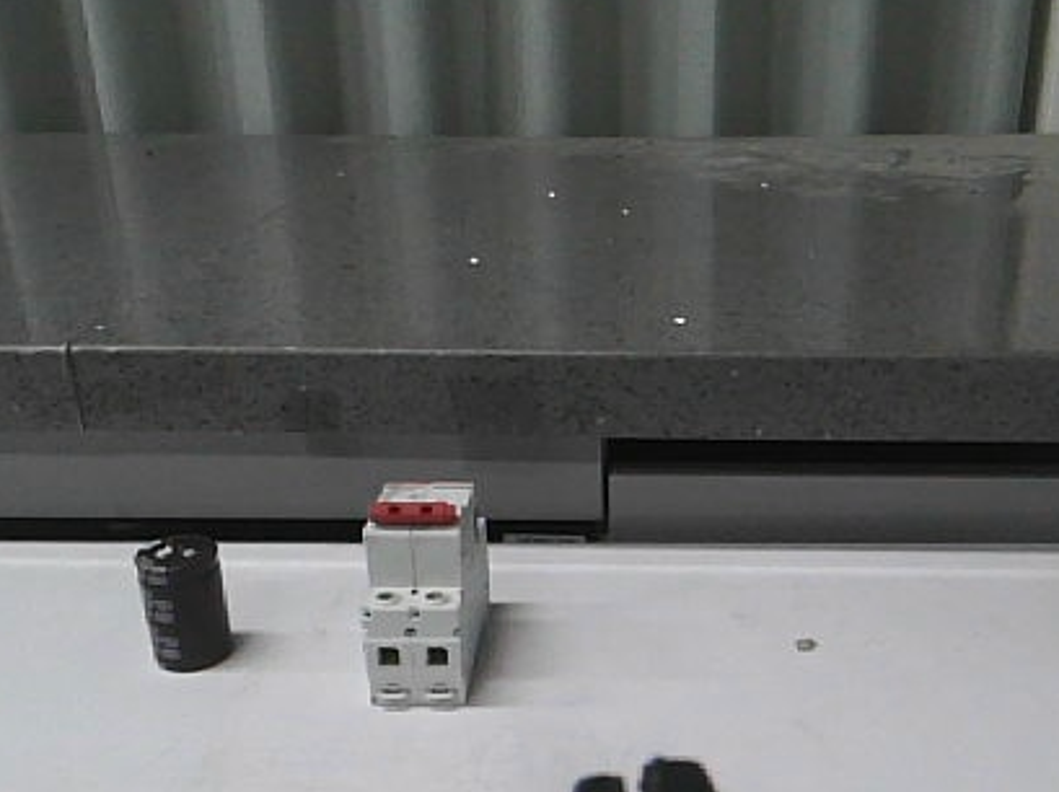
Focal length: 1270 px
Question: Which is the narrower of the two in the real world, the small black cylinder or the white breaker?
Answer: small black cylinder

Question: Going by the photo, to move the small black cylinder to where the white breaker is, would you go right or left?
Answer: right

